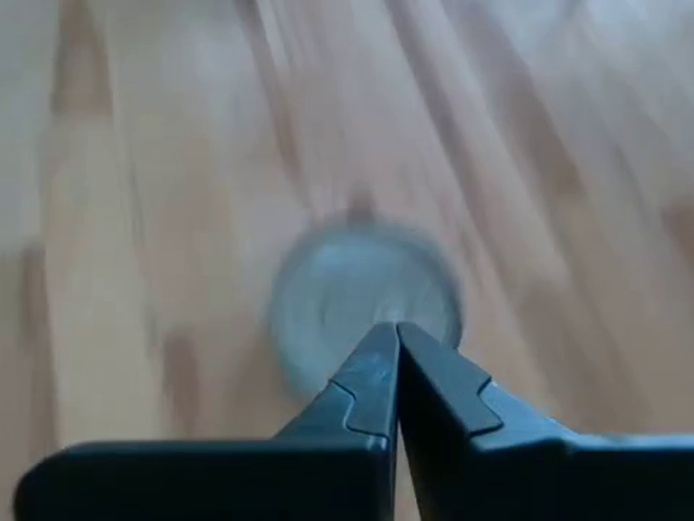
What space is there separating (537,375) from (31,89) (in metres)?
0.304

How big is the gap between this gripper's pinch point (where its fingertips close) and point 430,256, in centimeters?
15.0

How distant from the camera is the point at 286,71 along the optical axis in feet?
0.936

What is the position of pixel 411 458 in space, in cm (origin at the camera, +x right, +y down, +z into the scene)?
(1.2, 3.7, 8.7)

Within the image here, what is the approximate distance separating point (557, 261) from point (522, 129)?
93 millimetres

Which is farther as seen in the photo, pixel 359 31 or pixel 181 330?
pixel 359 31

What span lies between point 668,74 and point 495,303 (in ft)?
0.848

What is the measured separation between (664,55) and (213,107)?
0.348m

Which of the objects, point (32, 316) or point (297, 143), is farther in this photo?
point (297, 143)

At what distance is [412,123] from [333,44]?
0.246 ft

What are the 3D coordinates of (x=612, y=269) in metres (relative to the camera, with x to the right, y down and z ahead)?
(0.157, 0.006, 0.274)

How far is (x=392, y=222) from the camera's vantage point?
258mm

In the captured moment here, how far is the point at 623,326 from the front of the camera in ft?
0.854

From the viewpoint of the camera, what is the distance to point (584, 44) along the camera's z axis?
35.0cm

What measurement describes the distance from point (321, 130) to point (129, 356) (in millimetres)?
157

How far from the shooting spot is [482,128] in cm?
29.8

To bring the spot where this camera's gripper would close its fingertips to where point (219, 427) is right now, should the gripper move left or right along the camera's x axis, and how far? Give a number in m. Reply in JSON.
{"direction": "left", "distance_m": 0.068}

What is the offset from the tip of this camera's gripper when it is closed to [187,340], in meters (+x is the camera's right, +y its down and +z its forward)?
(-0.085, 0.018, 0.105)

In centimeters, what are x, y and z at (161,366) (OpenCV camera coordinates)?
(-8.2, 4.7, 20.8)

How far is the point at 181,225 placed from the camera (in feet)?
0.772

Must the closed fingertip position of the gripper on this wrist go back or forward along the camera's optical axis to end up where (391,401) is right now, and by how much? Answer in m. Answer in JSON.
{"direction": "back", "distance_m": 0.041}

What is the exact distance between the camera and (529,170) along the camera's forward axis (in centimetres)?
29.1

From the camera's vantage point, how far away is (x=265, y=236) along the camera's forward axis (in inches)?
9.50

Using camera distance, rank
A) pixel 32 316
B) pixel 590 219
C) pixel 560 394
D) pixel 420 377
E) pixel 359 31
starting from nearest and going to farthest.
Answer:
pixel 420 377
pixel 32 316
pixel 560 394
pixel 590 219
pixel 359 31

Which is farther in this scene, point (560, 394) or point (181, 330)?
point (560, 394)

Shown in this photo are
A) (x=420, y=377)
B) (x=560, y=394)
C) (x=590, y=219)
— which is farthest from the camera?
(x=590, y=219)

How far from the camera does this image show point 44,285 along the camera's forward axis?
212 mm
